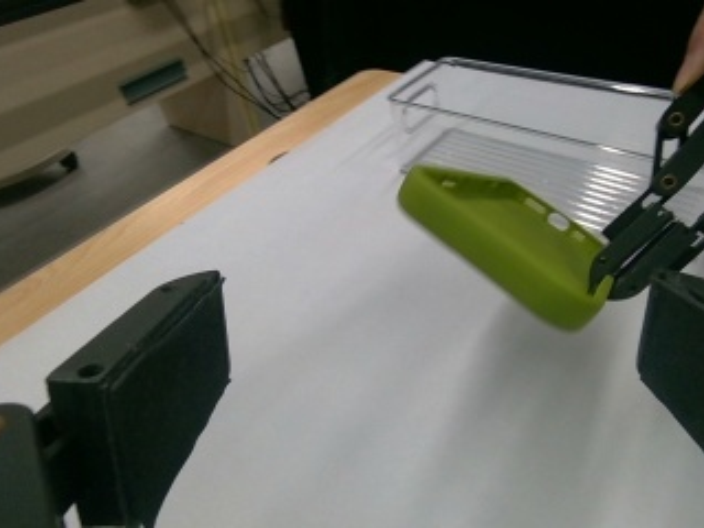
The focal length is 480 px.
**Question:** I want to know how far the surface at 58,190 is from the surface at 672,392. Tell me briefly.
**Answer:** Just about 2058 millimeters.

**Question:** I want to know how far the surface at 60,78 is from the surface at 284,203. Tell me briefly.
**Answer:** Best guess: 1123 millimeters.

**Question:** Which is the more distant of the surface at 60,78 and the surface at 251,403? Tell me briefly.
**Answer:** The surface at 60,78 is the more distant one.

**Question:** What is the distance between the camera and the surface at 672,392? Tell me briefly.
**Answer:** It's roughly 83 millimeters from the lens.

**Question:** Is the surface at 38,498 nearer to the camera than the surface at 284,203, or the other way round? Tell me briefly.
**Answer:** The surface at 38,498 is in front.

**Question:** What's the depth of the surface at 702,302 in this frame? Tell me briefly.
**Answer:** Estimated at 74 millimeters.

**Question:** Could you tell me how far apart the surface at 251,403 and the surface at 702,302 really are? Tell me briefly.
**Answer:** 252 millimeters

**Question:** Compute the depth of the surface at 58,190 in camera coordinates. Tell me briefly.
**Answer:** That's 1786 millimeters.

